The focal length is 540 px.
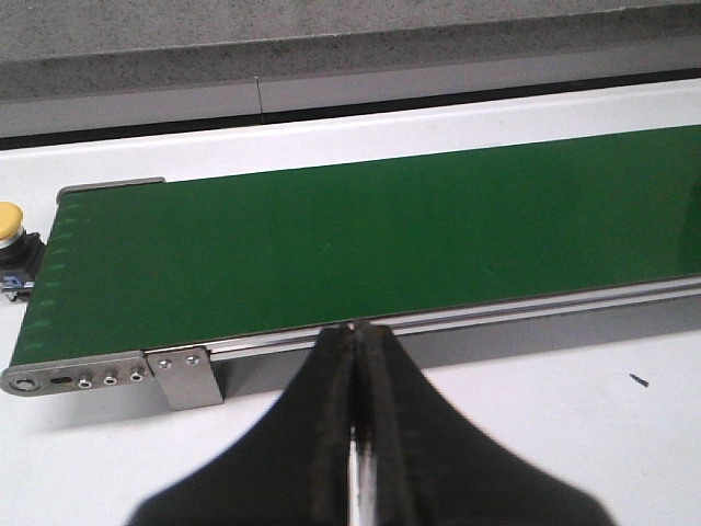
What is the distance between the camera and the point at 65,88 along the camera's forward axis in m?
0.517

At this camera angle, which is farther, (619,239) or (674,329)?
(674,329)

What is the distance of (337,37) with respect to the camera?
1.710ft

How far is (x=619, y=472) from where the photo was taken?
33.0cm

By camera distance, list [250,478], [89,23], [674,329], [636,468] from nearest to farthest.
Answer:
[250,478]
[636,468]
[674,329]
[89,23]

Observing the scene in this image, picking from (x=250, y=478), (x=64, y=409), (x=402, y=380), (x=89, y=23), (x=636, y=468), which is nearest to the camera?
(x=250, y=478)

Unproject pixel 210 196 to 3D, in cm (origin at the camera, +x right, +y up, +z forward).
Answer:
(-10.5, 3.1, 40.0)

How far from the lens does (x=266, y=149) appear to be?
551 mm

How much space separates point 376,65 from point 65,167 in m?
0.325

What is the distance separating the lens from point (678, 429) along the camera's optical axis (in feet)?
1.143

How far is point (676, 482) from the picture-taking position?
12.80 inches

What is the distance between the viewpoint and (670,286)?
34.4cm

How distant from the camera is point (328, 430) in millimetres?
74

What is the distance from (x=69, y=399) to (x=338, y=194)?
9.13 inches

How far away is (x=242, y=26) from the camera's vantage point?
20.76 inches

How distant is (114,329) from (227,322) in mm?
66

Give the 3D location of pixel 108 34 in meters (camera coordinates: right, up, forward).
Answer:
(-0.231, 0.194, 0.515)

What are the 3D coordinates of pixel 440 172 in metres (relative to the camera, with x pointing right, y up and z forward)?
(0.069, 0.051, 0.417)

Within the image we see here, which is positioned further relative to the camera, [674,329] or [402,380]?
[674,329]

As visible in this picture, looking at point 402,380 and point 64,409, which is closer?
point 402,380

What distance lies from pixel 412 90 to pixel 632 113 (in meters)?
0.245

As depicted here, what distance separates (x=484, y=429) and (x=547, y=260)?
0.117m

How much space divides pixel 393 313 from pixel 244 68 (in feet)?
1.051
